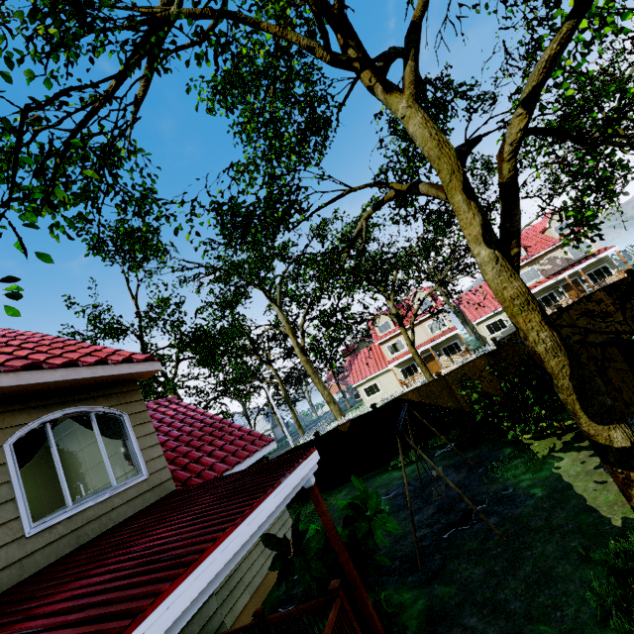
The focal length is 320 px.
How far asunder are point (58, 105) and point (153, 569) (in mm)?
6581

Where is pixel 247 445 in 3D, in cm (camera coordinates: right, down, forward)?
(-229, 420, 1039)

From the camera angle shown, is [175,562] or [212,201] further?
[212,201]

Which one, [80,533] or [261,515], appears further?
[80,533]

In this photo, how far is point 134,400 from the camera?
6715 millimetres

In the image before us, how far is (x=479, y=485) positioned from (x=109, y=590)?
328 inches

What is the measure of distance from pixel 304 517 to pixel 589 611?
10386 millimetres

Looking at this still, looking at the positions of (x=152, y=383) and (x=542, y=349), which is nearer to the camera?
(x=542, y=349)

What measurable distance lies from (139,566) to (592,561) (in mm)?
6119

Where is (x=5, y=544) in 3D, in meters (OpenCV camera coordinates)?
(-3.99, 2.91, 4.06)

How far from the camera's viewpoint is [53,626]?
2.48 meters

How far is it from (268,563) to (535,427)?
8.45 m

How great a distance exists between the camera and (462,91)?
11.2m

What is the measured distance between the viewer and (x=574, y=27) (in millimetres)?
3424

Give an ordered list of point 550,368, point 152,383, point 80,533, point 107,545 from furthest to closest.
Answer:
point 152,383, point 80,533, point 107,545, point 550,368

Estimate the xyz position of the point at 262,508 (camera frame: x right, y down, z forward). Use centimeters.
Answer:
(-64, 223, 370)

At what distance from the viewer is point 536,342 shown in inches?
157

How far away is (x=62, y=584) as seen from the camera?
11.1 ft

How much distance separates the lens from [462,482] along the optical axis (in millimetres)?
8844

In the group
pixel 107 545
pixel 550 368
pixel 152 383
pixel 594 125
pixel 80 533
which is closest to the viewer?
pixel 550 368

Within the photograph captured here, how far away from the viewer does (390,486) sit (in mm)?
11039

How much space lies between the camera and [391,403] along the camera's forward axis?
13.8 metres

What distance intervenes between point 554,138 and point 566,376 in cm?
439
